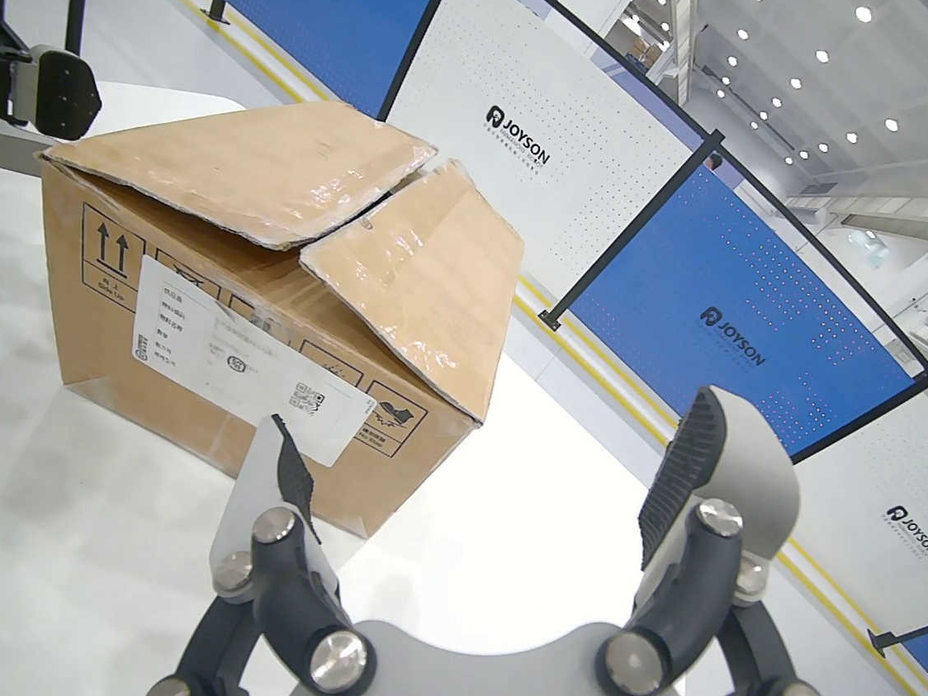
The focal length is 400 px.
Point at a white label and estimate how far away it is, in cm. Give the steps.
Pixel: (333, 410)
Edges: (137, 303), (351, 439)
Size in the image = √((351 − 137)² + (439 − 303)²) = 254 px
True size ≈ 14.3 cm
Distance = focal length × true size / size in the image = 400 × 14.3 / 254 = 22.5 cm
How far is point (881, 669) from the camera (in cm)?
218.7
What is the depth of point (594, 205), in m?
2.010
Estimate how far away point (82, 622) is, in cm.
20.3
